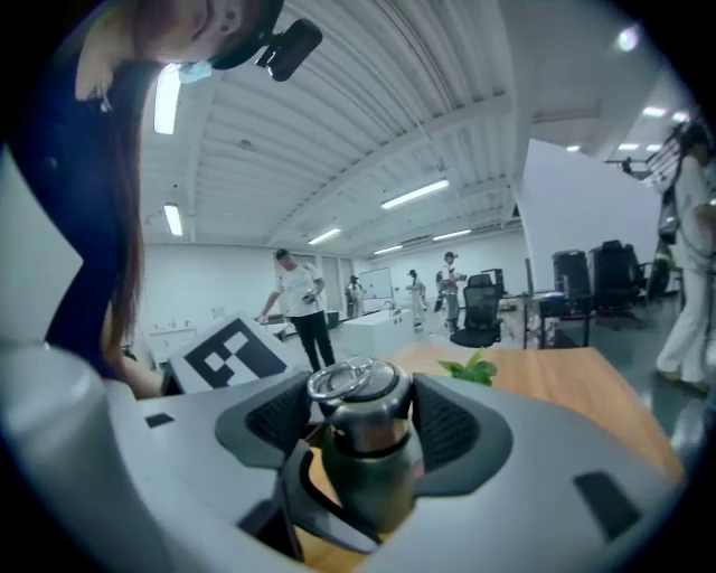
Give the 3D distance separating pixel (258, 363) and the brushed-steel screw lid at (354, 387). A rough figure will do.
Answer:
Roughly 6 centimeters in a straight line.
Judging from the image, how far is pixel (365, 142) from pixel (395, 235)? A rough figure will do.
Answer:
Roughly 384 centimeters in a straight line.
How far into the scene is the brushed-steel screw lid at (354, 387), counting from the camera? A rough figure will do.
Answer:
It's about 9 centimeters away.
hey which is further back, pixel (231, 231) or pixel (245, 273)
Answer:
Looks like pixel (245, 273).
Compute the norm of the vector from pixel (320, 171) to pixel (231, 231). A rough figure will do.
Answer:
approx 266 centimeters
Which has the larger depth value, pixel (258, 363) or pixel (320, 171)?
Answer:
Looks like pixel (320, 171).
